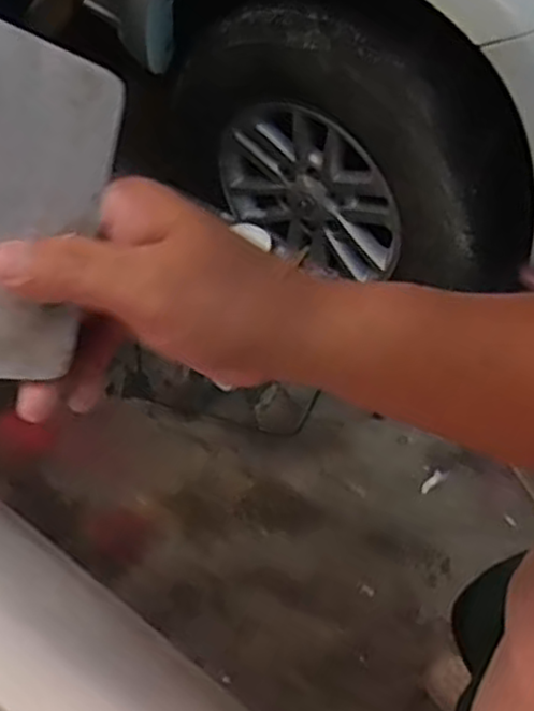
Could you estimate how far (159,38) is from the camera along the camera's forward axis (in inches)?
67.53

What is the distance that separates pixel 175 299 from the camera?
281 mm

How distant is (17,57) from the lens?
0.279m

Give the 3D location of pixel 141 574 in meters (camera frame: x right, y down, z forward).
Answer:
(-0.249, 0.431, 1.595)

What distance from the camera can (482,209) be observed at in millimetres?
1505

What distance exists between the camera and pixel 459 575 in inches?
65.38

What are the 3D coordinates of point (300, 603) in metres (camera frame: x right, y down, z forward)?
(0.067, 0.496, 1.623)

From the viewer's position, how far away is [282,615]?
5.238 feet

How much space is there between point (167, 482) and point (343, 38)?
0.964m

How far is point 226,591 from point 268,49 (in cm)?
106.2

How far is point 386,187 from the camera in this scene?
1.588 m

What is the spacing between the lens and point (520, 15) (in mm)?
1188

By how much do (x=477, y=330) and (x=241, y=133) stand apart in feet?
4.871

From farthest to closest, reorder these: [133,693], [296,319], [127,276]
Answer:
1. [133,693]
2. [296,319]
3. [127,276]

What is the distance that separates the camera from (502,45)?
4.024 feet

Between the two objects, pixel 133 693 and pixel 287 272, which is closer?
pixel 287 272

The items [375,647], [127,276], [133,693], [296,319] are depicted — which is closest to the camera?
[127,276]

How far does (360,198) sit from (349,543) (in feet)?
2.394

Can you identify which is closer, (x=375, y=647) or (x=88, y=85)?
(x=88, y=85)

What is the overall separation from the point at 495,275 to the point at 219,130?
68.0 centimetres

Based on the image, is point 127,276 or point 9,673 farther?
point 9,673

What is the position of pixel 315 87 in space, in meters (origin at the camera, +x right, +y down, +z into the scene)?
(0.091, -0.509, 1.495)

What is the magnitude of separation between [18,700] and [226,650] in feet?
3.916
